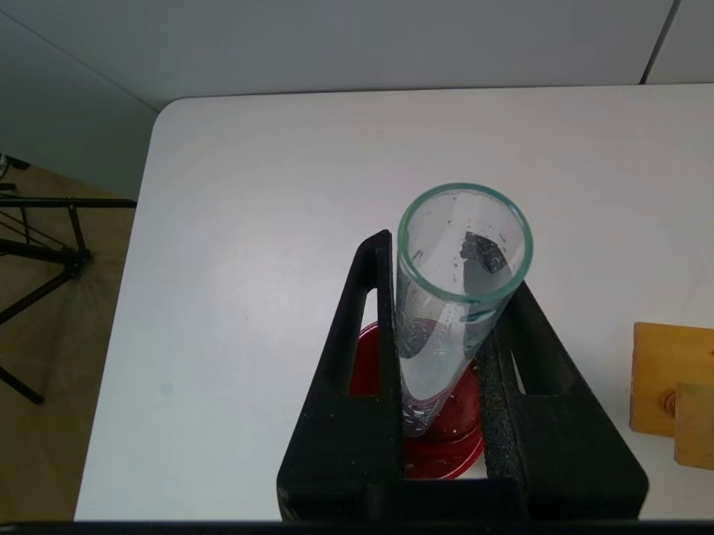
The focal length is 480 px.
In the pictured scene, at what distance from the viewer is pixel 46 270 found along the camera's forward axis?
154.9 cm

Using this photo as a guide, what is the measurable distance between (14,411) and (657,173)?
1763 mm

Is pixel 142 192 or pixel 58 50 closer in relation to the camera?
pixel 58 50

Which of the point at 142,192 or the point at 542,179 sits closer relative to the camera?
the point at 542,179

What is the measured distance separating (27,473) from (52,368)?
0.963 feet

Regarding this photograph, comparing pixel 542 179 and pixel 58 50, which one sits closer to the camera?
pixel 542 179

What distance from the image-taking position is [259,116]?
1.332ft

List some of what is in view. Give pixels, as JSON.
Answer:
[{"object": "cup", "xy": [453, 317]}, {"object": "tube", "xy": [439, 349]}]

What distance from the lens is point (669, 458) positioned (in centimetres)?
26.6

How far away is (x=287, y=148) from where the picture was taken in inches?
15.40

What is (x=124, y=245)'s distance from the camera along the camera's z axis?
4.808ft

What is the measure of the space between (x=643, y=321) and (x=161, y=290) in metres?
0.36

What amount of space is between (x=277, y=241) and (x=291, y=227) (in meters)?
0.02

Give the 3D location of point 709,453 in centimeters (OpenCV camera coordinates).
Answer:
(14.7, 7.8, 18.9)

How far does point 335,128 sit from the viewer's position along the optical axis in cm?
38.0

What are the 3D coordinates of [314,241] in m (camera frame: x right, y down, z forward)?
(-0.031, -0.020, 0.368)

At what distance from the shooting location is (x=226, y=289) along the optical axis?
38.5 centimetres

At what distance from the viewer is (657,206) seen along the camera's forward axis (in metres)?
0.29
